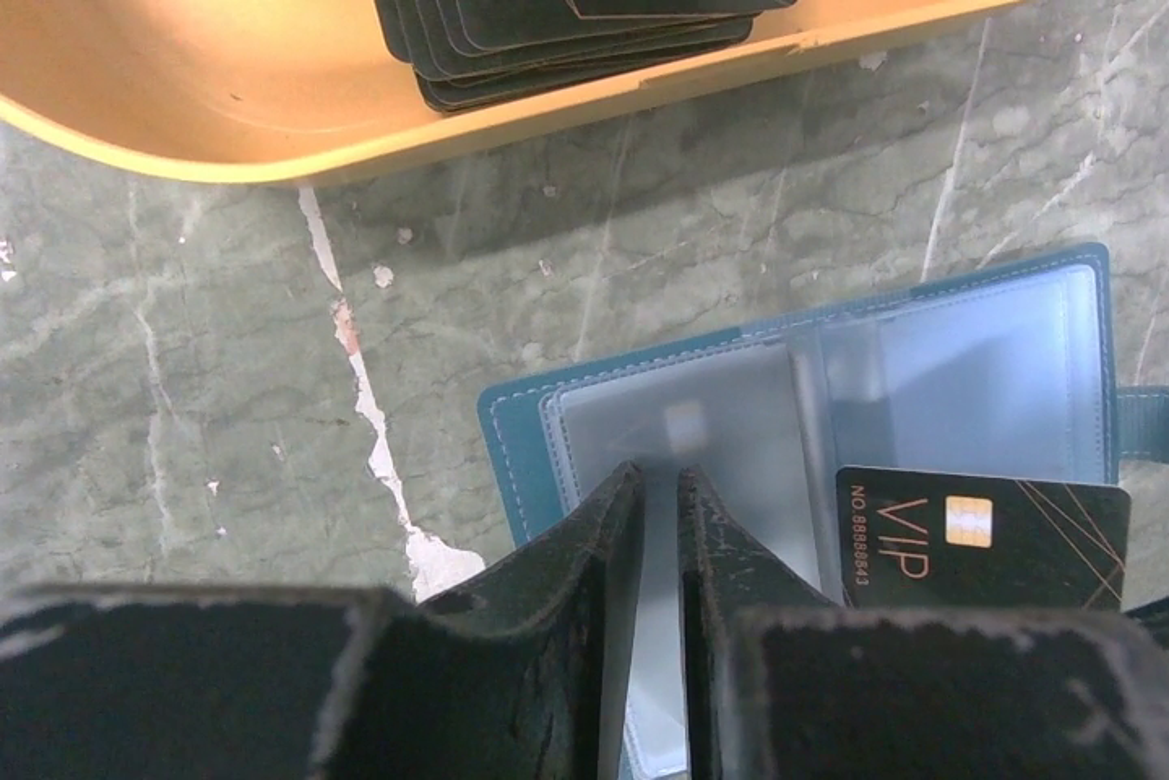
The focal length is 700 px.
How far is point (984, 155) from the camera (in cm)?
16.4
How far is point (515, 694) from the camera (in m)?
0.048
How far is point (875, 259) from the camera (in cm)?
16.3
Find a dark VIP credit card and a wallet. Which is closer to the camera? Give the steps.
Dark VIP credit card: at (958, 540), depth ≈ 13.9 cm
Wallet: at (944, 374), depth ≈ 16.8 cm
Compare the depths: 13.9 < 16.8
Closer to the camera: dark VIP credit card
